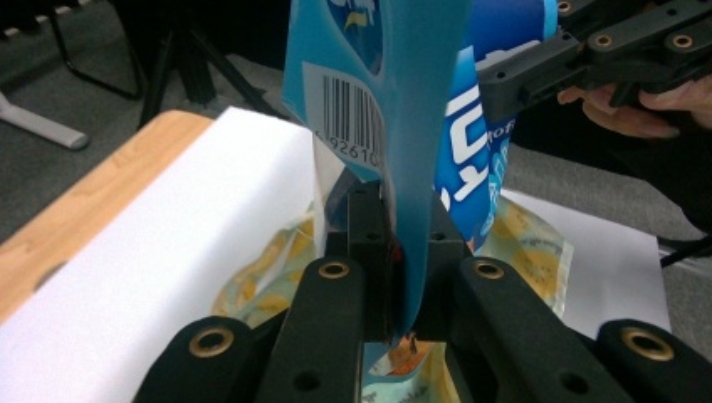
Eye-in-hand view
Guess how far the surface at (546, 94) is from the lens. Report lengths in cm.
13.9 cm.
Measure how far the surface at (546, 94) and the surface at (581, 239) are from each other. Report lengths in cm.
28.1 cm.
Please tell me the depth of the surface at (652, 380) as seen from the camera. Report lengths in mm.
50 mm.
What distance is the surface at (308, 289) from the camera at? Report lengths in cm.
6.8 cm.
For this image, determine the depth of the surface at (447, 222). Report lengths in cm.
8.8 cm.
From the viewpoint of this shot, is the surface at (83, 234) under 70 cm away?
Yes.
